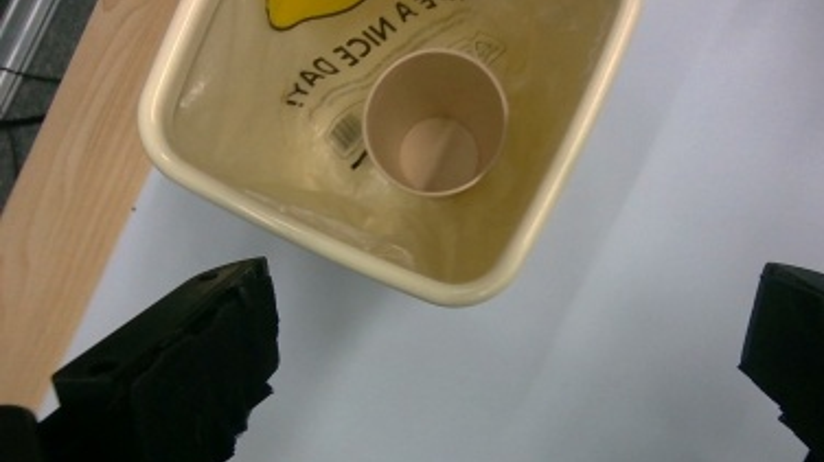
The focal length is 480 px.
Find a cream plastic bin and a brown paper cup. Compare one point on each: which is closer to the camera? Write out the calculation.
Cream plastic bin: at (472, 285), depth: about 17.9 cm
Brown paper cup: at (435, 121), depth: about 31.7 cm
Compare the depths: 17.9 < 31.7
Closer to the camera: cream plastic bin
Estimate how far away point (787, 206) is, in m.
0.33
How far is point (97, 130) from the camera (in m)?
0.34
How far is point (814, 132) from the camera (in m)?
0.32
